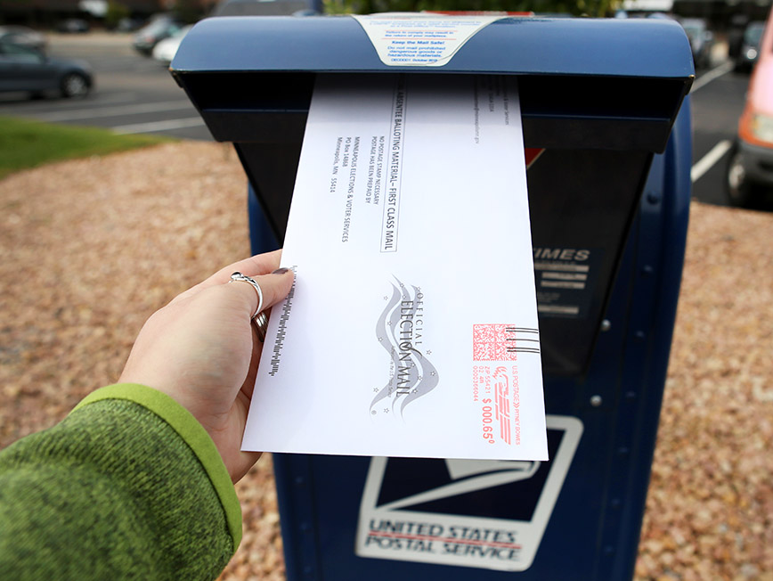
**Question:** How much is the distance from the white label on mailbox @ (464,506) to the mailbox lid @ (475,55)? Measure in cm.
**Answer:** I get 63.4 cm.

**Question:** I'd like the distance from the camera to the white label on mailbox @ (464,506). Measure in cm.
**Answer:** Roughly 110.1 cm from the viewpoint.

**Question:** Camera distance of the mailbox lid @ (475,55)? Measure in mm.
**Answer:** The camera is 740 mm from the mailbox lid @ (475,55).

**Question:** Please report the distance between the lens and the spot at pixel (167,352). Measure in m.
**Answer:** Estimated at 0.696 m.

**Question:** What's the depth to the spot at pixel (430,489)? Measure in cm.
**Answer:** The camera is 109.7 cm from the spot at pixel (430,489).

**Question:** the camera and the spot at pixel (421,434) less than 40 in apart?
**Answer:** Yep.

